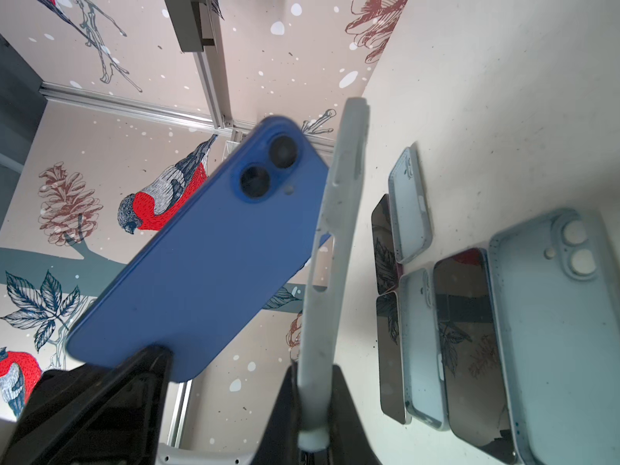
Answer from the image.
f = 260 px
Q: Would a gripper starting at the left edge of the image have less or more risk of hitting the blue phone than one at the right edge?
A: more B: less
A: A
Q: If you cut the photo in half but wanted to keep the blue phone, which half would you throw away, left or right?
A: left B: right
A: B
